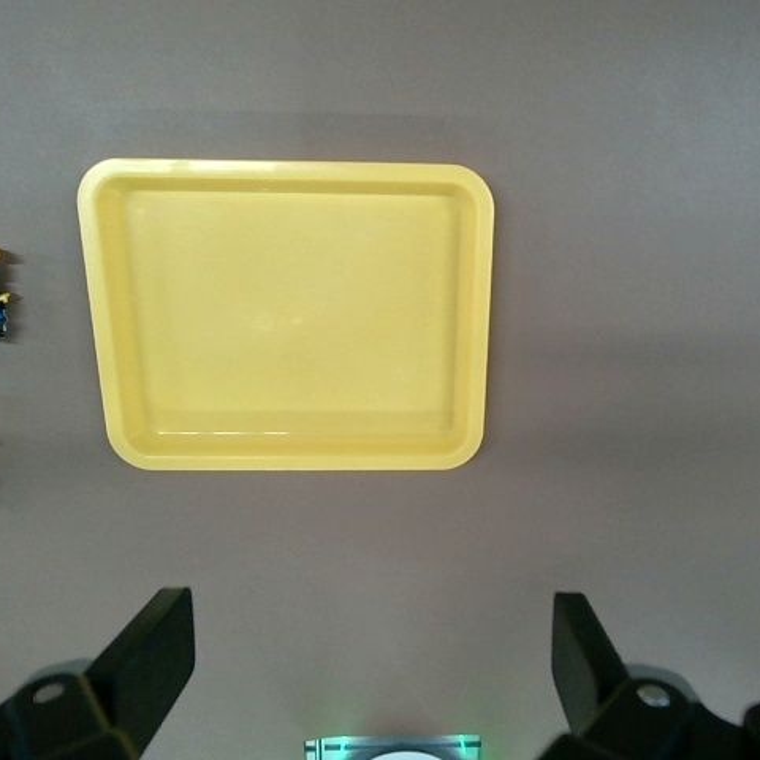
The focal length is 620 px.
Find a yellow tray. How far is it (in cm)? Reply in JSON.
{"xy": [292, 309], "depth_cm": 54.1}
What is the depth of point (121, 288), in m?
0.522
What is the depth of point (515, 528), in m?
0.613
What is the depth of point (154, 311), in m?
0.536
